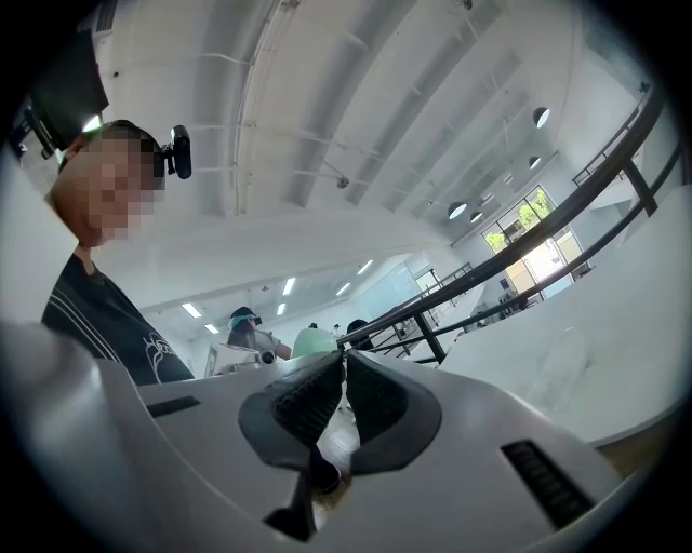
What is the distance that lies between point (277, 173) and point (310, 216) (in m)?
1.270

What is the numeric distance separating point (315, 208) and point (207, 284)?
2840 mm

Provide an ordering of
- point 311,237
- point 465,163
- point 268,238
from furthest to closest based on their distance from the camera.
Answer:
point 465,163
point 311,237
point 268,238

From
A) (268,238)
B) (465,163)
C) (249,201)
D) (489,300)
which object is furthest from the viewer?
(489,300)

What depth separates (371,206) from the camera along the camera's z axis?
500.9 cm

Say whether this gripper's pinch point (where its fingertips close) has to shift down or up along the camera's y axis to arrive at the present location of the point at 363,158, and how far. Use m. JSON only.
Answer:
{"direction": "up", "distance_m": 2.825}

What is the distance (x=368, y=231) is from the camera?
4.621m

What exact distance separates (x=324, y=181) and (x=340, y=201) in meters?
0.931

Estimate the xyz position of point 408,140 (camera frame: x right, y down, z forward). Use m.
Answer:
(1.499, -3.320, 3.209)

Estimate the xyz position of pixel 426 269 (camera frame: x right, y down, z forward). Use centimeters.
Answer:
(343.4, -26.1, 666.0)

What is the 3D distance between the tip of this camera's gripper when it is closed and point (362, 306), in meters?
7.442

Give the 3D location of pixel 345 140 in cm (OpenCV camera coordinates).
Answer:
(-3.6, -270.6, 273.1)

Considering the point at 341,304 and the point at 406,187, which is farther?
the point at 341,304

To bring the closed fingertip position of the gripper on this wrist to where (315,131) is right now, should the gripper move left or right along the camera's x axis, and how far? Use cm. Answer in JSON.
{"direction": "left", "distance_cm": 54.5}

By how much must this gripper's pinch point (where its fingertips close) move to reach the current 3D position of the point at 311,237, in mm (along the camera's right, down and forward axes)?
(-789, -921, 3472)

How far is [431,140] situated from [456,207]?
1.994 meters

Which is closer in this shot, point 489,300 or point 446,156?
point 446,156

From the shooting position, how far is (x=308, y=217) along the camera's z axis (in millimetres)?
3638

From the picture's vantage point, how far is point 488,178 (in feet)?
16.229

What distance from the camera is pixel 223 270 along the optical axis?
7.792 ft

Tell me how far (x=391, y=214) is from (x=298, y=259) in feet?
12.715

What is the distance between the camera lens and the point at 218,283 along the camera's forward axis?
7.507 feet

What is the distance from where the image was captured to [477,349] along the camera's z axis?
22.73 inches

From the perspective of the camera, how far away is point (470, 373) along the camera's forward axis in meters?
0.455

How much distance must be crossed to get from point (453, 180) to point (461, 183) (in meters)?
0.651

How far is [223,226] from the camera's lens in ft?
8.239

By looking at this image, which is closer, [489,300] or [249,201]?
[249,201]
